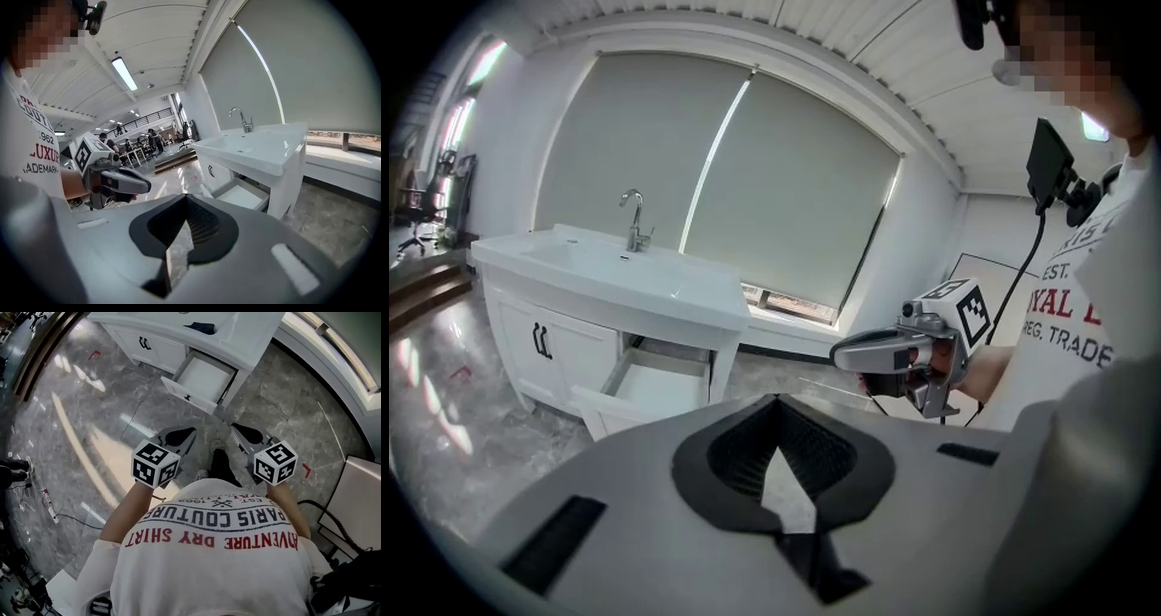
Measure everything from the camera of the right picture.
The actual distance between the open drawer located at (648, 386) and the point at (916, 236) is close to 2.60 metres.
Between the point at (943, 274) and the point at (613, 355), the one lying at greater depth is the point at (943, 274).
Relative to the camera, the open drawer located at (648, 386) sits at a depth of 0.44 metres.
